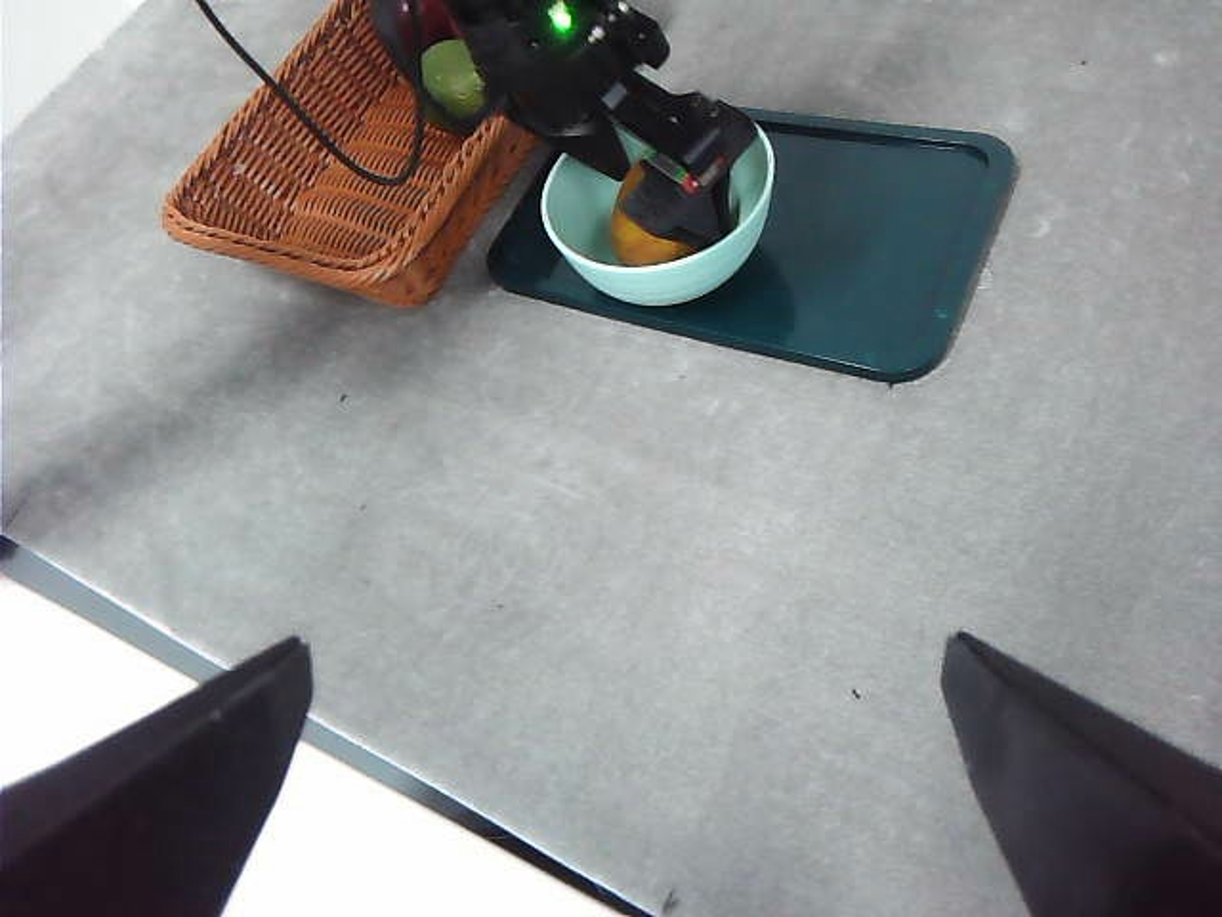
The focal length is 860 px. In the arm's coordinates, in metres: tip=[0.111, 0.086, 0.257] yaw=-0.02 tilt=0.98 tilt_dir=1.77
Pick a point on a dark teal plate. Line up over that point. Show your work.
Dark teal plate: pixel (854, 285)
Spot straight below the gripper: (817, 884)
Gap right in the picture ≈ 0.051 m
Gap up in the picture ≈ 0.274 m
Picture right, in the arm's axes = (cos(yaw), sin(yaw)) = (cos(-0.02), sin(-0.02)) = (1.000, -0.020)
Picture up, in the arm's axes = (-sin(yaw), cos(yaw)) = (0.020, 1.000)
Move = gap right · picture right + gap up · picture up = 0.051 · (1.000, -0.020) + 0.274 · (0.020, 1.000) = (0.056, 0.273) m
Goal = tip + move = (0.111, 0.086) + (0.056, 0.273) = (0.167, 0.359) m
Length of the move = √(0.056² + 0.273²) = 0.279 m
Already lined up (within 0.02 m)? 0.279 ≥ 0.02, so no
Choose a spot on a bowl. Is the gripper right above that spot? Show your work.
Bowl: pixel (579, 195)
Spot straight below the gripper: (817, 884)
Gap right in the picture ≈ -0.084 m
Gap up in the picture ≈ 0.328 m
Picture right, in the arm's axes = (cos(yaw), sin(yaw)) = (cos(-0.02), sin(-0.02)) = (1.000, -0.020)
Picture up, in the arm's axes = (-sin(yaw), cos(yaw)) = (0.020, 1.000)
Move = gap right · picture right + gap up · picture up = -0.084 · (1.000, -0.020) + 0.328 · (0.020, 1.000) = (-0.077, 0.330) m
Goal = tip + move = (0.111, 0.086) + (-0.077, 0.330) = (0.034, 0.416) m
Length of the move = √((-0.077)² + 0.330²) = 0.339 m
Lined up (within 0.02 m)? 0.339 ≥ 0.02, so no
